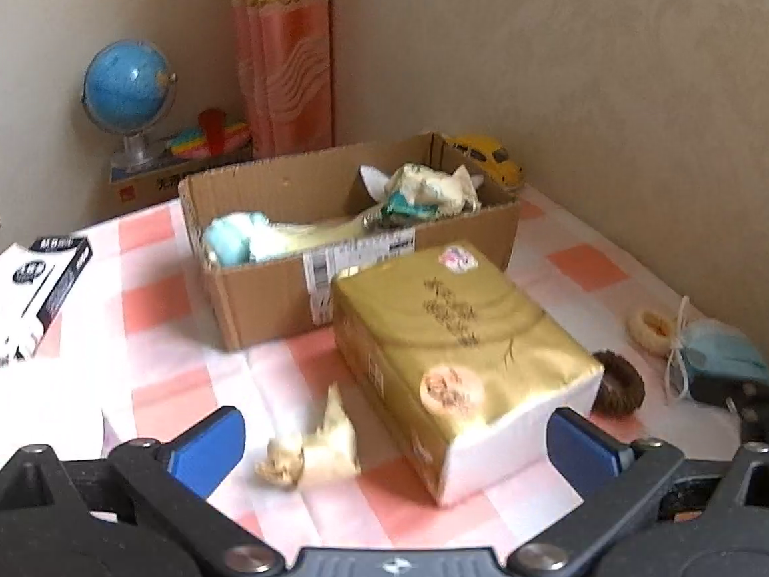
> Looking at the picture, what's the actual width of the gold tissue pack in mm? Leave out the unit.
102
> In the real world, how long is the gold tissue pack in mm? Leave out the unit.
144
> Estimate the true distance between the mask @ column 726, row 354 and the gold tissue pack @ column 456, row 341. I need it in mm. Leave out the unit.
192
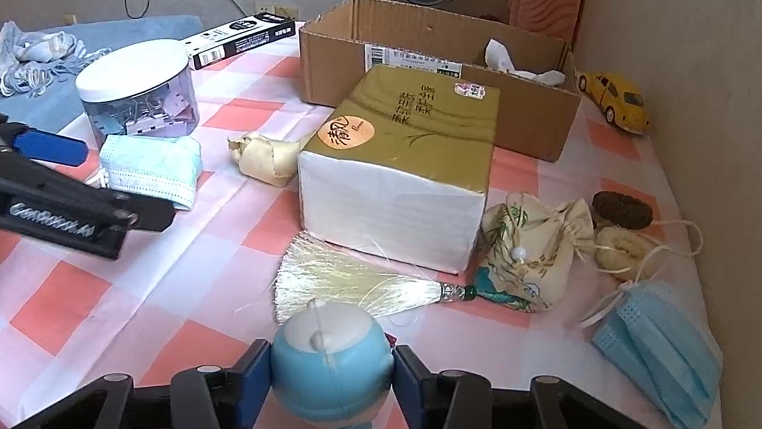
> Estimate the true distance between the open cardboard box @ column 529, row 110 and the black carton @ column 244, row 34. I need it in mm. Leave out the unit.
360
